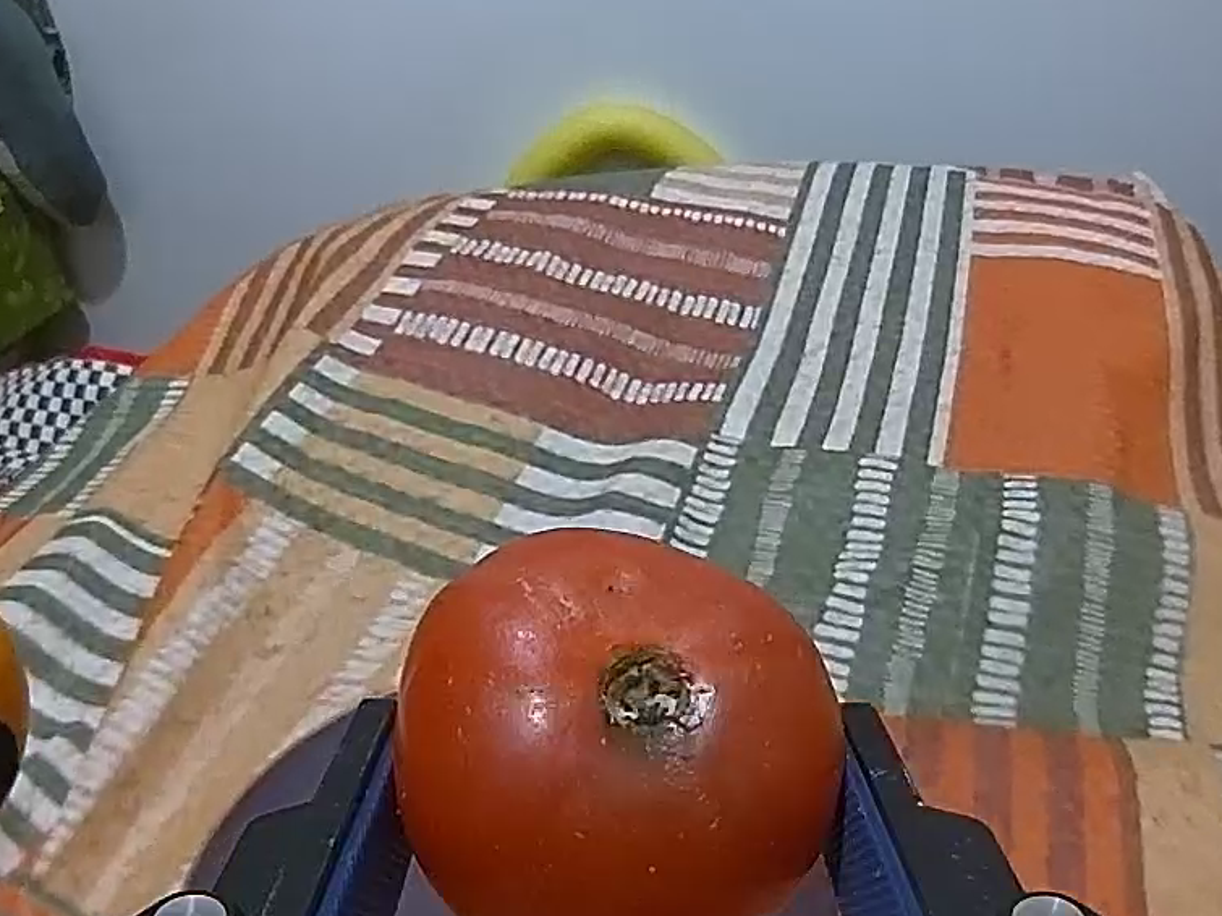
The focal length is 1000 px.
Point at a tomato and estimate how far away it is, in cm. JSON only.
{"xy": [615, 725], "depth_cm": 8.7}
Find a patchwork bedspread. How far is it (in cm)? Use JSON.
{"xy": [992, 426], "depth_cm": 43.4}
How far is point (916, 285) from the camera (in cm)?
52.0
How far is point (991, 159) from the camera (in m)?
1.167
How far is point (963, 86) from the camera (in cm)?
112.5
